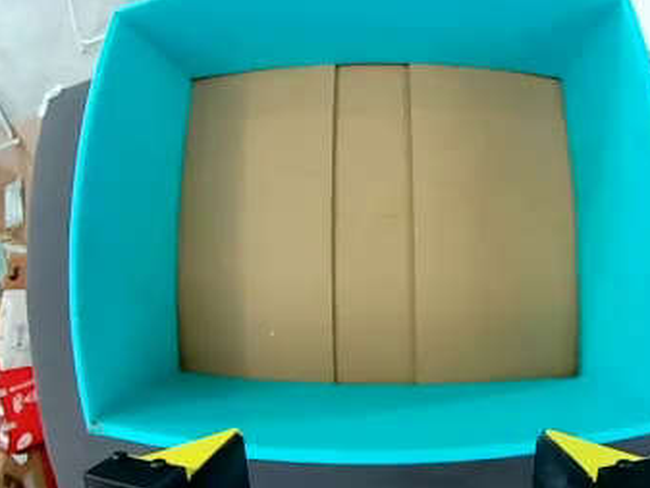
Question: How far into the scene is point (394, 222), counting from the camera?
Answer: It's 0.331 m away.

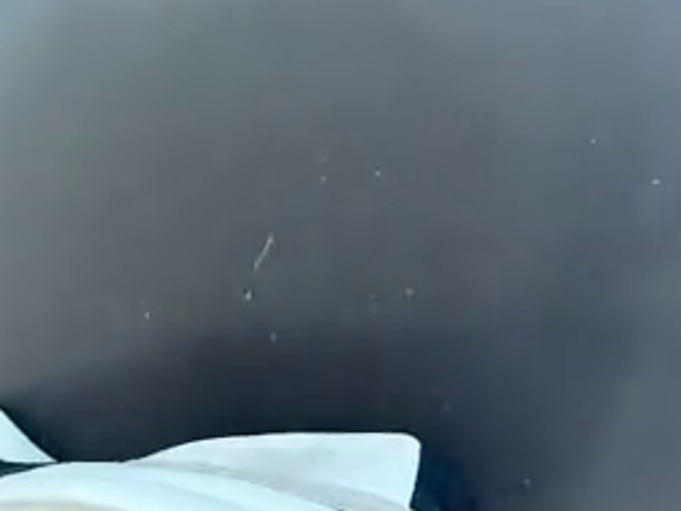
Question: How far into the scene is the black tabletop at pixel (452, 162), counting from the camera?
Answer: It's 0.167 m away.

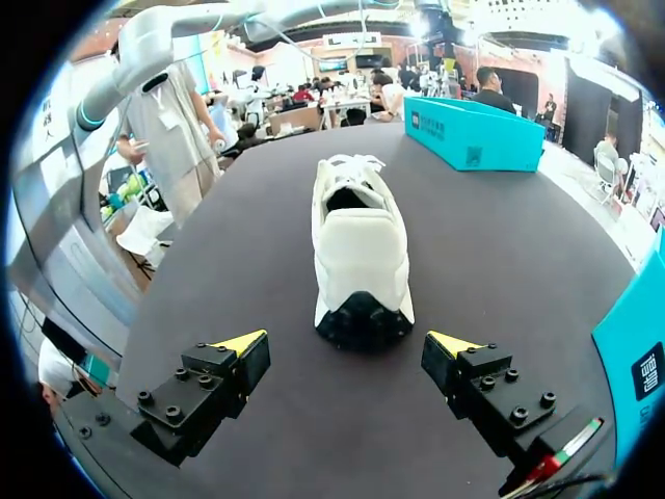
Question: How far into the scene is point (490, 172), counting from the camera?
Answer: It's 0.409 m away.

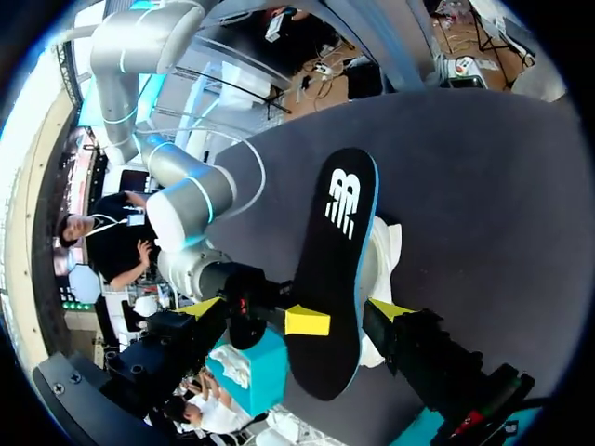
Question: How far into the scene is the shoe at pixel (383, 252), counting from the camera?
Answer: It's 0.267 m away.

